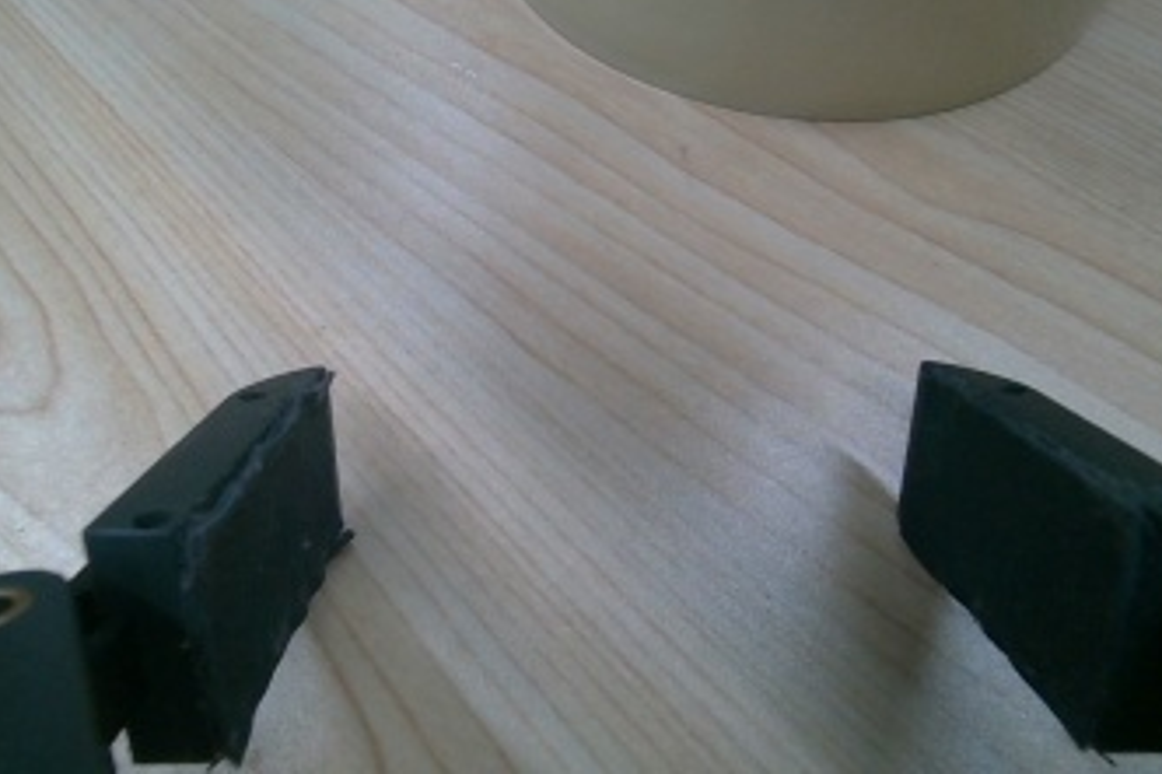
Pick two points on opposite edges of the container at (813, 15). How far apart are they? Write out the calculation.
True span ≈ 10.0 cm
Opposite edges: (551, 28), (1086, 28)
Apparent span = 1086 − 551 = 535 px
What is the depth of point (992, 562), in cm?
7.6
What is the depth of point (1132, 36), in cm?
15.0
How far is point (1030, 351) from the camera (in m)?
0.12
